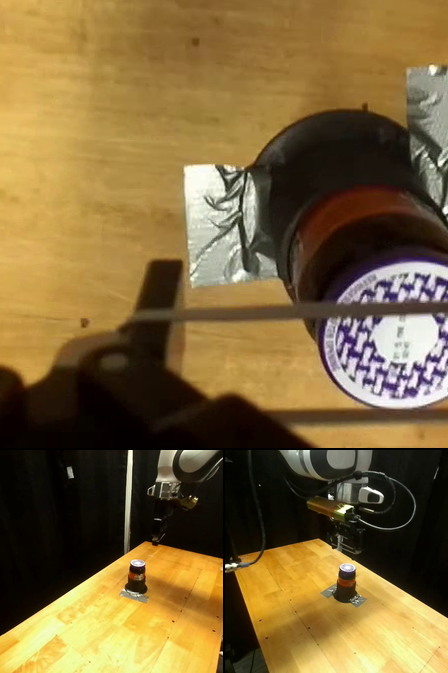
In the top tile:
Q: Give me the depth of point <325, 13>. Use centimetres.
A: 36.1
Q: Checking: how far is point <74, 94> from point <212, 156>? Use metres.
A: 0.077
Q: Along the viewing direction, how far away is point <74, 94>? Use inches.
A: 14.7
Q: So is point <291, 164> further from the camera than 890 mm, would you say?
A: No
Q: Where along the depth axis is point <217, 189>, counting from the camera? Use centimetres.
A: 39.4
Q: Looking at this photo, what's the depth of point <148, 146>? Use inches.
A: 15.1
